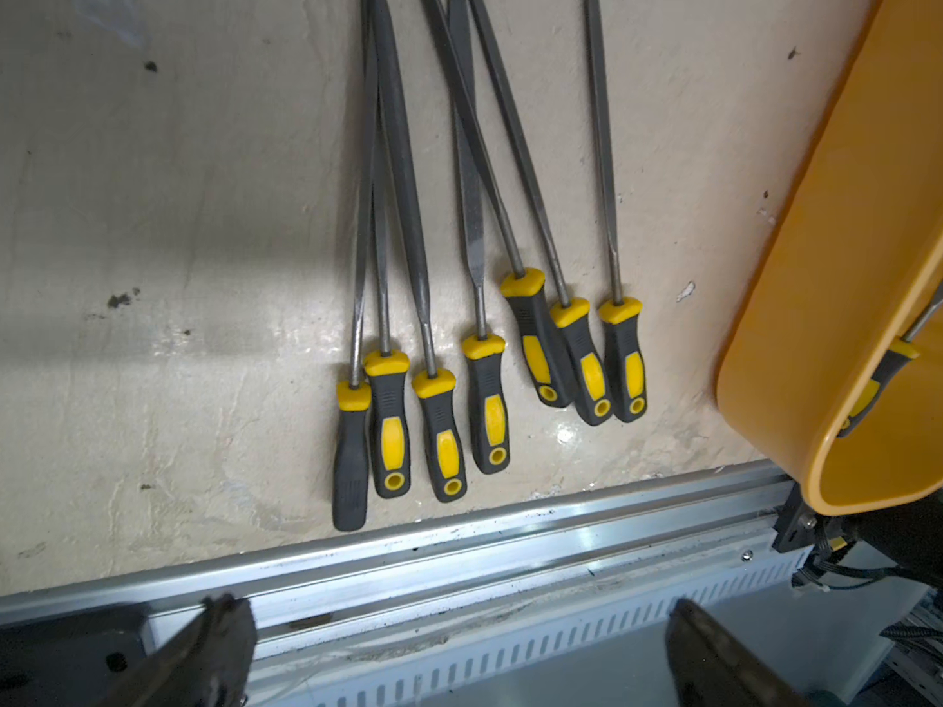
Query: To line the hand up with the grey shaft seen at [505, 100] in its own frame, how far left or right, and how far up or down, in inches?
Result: 0.6 inches right, 3.9 inches up.
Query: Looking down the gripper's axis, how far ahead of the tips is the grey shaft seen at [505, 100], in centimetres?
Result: 10.0 centimetres.
